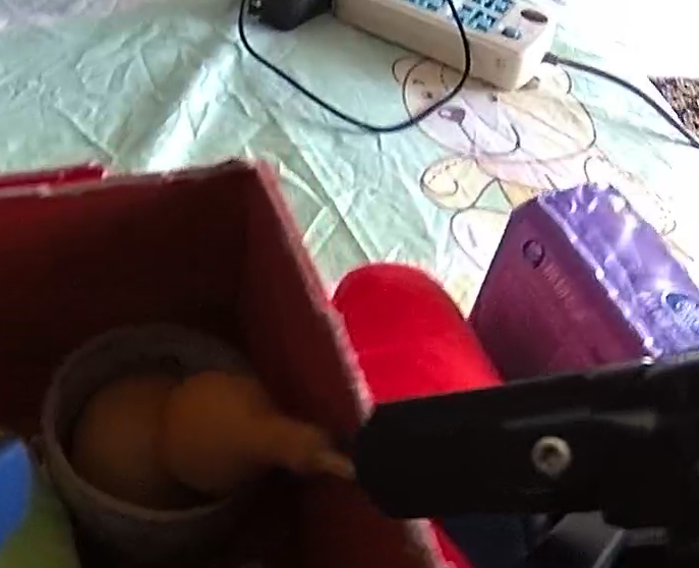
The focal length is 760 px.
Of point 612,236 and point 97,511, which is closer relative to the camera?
point 97,511

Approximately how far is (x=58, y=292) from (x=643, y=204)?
1.222ft

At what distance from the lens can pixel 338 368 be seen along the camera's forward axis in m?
0.19

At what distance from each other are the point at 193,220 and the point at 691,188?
38.7 cm

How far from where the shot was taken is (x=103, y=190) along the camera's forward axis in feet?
0.71

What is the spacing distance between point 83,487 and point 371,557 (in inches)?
3.72

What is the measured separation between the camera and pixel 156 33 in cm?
49.5

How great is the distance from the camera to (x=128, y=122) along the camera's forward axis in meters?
0.43

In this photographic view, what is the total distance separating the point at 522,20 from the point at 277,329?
39.4 centimetres

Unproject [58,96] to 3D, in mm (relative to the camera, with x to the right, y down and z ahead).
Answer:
(-177, -116, 434)

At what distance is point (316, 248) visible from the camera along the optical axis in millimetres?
387

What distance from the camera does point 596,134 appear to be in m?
0.51

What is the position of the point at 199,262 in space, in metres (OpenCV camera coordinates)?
(-0.050, -0.007, 0.254)

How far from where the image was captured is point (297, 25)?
1.742 feet

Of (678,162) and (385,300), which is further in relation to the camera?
(678,162)

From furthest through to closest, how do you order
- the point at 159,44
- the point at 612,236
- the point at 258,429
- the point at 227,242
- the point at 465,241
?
the point at 159,44, the point at 465,241, the point at 612,236, the point at 227,242, the point at 258,429

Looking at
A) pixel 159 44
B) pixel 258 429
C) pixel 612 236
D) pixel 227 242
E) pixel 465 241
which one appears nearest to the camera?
pixel 258 429

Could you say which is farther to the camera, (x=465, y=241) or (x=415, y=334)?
(x=465, y=241)

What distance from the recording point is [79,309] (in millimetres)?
249

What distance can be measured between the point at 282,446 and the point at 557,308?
13.4 centimetres

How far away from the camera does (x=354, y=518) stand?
0.643 ft

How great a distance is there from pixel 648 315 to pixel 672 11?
660mm

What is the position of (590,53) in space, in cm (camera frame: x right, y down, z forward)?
(20.0, -18.3, 57.7)
